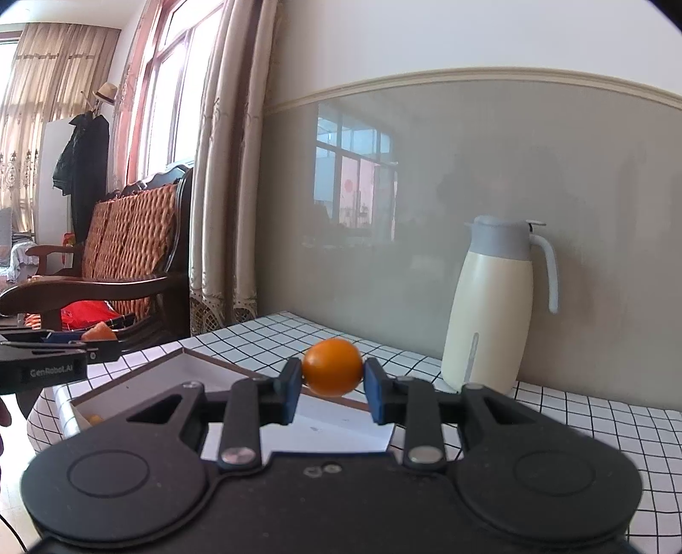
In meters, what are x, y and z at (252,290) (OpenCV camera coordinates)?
(-0.212, 0.001, 0.813)

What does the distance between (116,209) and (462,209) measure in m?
1.589

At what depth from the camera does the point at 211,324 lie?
78.9 centimetres

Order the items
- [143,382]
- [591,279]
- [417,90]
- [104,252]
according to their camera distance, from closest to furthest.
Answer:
[143,382]
[591,279]
[417,90]
[104,252]

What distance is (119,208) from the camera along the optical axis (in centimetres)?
128.5

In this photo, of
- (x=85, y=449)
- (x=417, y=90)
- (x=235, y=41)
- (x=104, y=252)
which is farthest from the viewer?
(x=104, y=252)

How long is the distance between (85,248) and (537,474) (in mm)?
2414

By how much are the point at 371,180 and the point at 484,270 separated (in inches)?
12.59

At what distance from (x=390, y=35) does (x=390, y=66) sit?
96 millimetres

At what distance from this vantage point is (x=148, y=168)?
64.27 inches

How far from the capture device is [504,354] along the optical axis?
41.1 cm

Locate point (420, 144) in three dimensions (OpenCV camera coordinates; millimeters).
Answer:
(168, -281, 551)

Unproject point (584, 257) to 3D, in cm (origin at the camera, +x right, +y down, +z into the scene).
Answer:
(41.3, -5.3, 40.0)

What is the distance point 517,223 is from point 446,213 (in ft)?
0.561

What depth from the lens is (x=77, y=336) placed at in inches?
8.08

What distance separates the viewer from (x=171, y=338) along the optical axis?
86.5 centimetres

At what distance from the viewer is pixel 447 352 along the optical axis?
18.79 inches

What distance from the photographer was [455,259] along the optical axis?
54.4cm

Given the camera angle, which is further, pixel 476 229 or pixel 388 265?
pixel 388 265

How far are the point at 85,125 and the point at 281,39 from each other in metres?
1.993

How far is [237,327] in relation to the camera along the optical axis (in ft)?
2.191
